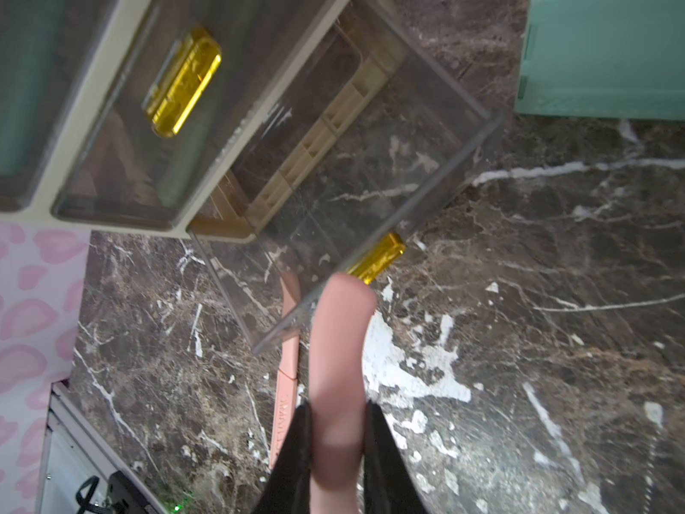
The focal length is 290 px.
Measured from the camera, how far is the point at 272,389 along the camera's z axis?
27.1cm

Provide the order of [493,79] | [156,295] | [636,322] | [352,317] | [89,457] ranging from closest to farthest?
1. [352,317]
2. [636,322]
3. [493,79]
4. [156,295]
5. [89,457]

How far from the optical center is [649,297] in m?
0.160

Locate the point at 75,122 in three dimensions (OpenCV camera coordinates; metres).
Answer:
(-0.114, -0.054, 0.120)

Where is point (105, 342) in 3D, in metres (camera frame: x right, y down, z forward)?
(-0.344, 0.116, 0.408)

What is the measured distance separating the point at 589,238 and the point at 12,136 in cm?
29.2

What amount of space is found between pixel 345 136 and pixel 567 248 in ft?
0.574

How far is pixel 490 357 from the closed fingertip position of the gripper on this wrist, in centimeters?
13.9

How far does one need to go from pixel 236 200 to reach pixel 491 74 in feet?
0.739

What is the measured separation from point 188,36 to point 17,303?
21.18 inches

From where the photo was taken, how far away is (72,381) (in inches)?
17.66

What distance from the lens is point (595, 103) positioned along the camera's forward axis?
0.524 ft

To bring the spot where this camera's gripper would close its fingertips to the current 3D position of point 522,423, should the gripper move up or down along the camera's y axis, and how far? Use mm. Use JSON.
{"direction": "down", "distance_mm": 46}

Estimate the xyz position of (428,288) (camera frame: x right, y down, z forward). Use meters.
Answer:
(0.062, 0.022, 0.210)

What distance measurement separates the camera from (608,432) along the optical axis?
0.165m

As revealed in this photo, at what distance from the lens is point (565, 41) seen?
12.6cm

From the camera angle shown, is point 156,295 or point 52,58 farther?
point 156,295

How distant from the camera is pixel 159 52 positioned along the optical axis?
121 mm

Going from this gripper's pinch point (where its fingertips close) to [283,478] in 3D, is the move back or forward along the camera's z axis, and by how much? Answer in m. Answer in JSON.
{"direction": "back", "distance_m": 0.030}

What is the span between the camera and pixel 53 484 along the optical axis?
0.461 metres

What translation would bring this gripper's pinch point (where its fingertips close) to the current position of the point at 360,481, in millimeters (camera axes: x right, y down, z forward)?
(12, 75, 77)

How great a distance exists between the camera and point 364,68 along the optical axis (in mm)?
225

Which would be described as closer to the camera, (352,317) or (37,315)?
(352,317)

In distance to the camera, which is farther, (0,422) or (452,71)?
(0,422)

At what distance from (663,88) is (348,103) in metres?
0.176

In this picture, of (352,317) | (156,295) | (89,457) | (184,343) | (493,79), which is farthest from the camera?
(89,457)

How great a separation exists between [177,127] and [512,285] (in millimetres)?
210
